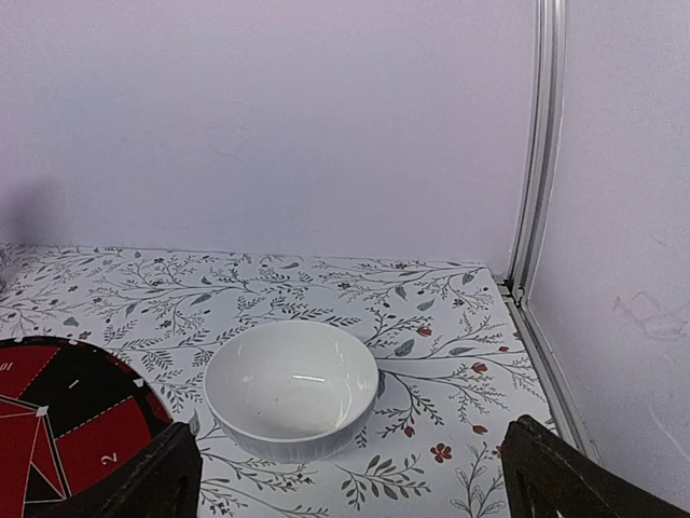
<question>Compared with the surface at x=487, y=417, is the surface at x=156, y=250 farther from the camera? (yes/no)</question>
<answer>Yes</answer>
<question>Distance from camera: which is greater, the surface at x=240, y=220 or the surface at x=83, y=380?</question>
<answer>The surface at x=240, y=220</answer>
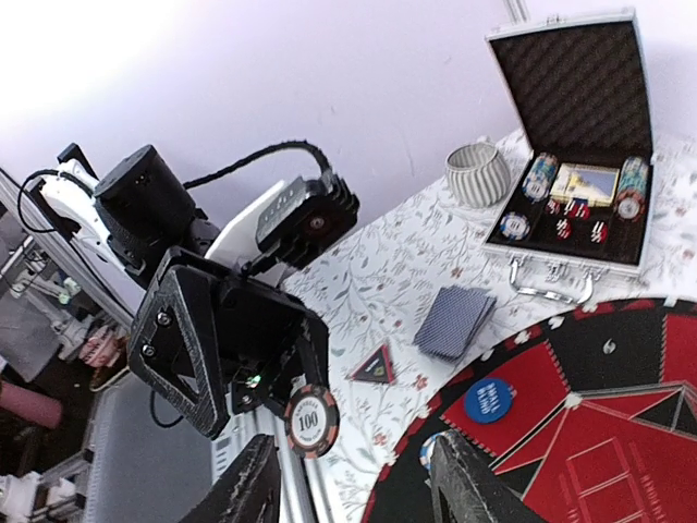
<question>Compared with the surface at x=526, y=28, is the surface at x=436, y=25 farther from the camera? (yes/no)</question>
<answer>Yes</answer>
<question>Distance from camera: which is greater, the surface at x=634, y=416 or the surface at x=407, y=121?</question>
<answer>The surface at x=407, y=121</answer>
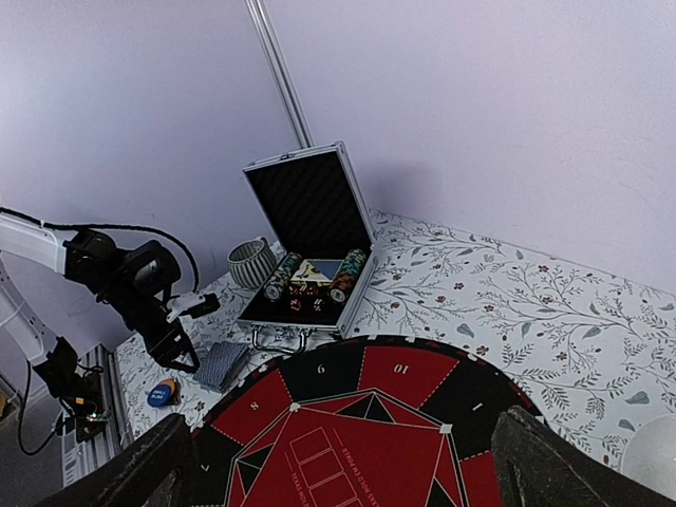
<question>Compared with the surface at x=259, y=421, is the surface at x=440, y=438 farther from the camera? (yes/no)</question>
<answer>No</answer>
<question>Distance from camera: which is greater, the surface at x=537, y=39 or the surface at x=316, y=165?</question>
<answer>The surface at x=316, y=165</answer>
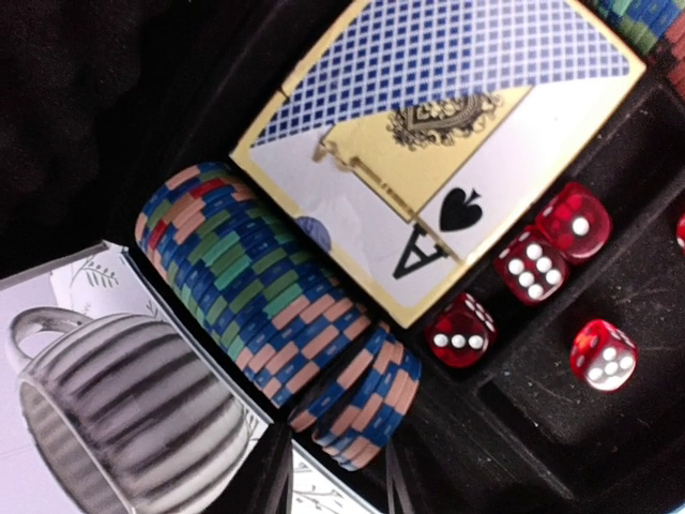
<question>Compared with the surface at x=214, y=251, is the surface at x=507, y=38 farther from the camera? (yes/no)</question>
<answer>No</answer>
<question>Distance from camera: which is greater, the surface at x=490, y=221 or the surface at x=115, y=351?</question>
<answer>The surface at x=115, y=351</answer>
